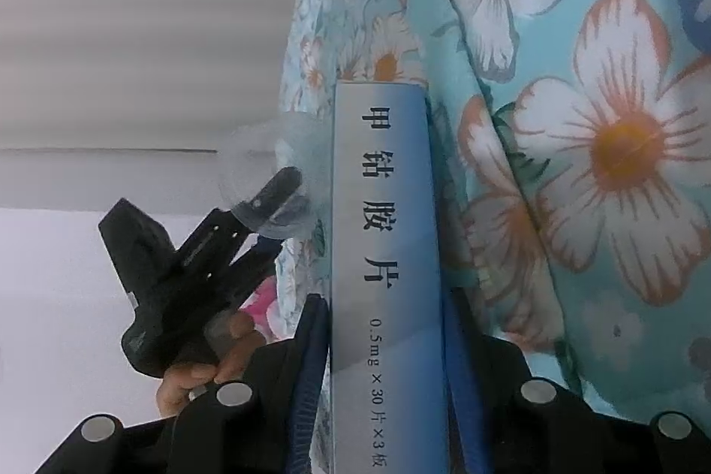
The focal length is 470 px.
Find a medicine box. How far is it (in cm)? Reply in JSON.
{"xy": [387, 292], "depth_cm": 12.6}
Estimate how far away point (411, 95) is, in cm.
15.9
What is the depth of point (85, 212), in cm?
131.6
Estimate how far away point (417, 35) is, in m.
0.170
